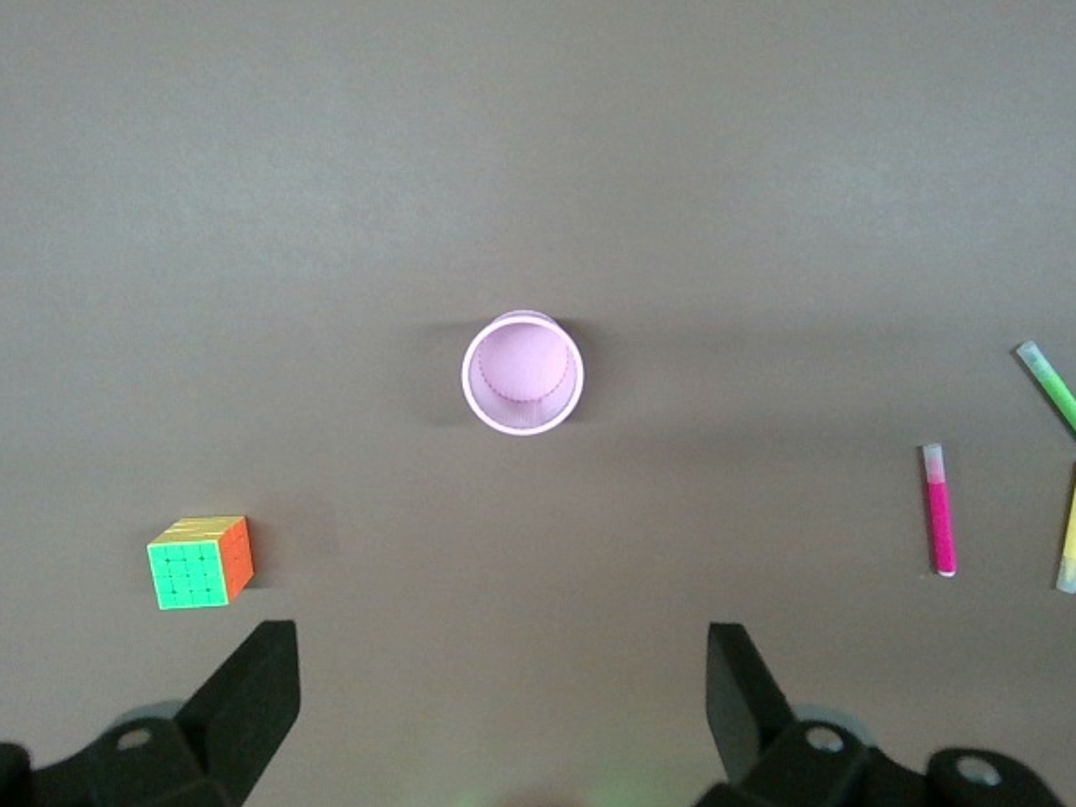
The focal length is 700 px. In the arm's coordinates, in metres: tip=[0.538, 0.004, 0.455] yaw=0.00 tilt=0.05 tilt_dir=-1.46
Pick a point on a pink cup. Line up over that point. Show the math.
Pink cup: pixel (522, 373)
Where the gripper would land: (531, 410)
Offset right in the picture ≈ -0.008 m
Offset up in the picture ≈ 0.028 m
Picture right, in the arm's axes = (cos(yaw), sin(yaw)) = (cos(0.00), sin(0.00)) = (1.000, 0.000)
Picture up, in the arm's axes = (-sin(yaw), cos(yaw)) = (0.000, 1.000)
Move = offset right · picture right + offset up · picture up = -0.008 · (1.000, 0.000) + 0.028 · (0.000, 1.000) = (-0.008, 0.028) m
Goal = tip + move = (0.538, 0.004) + (-0.008, 0.028) = (0.530, 0.032) m
Length of the move = √((-0.008)² + 0.028²) = 0.029 m
Lined up to begin with (within 0.02 m)? 0.029 ≥ 0.02, so no
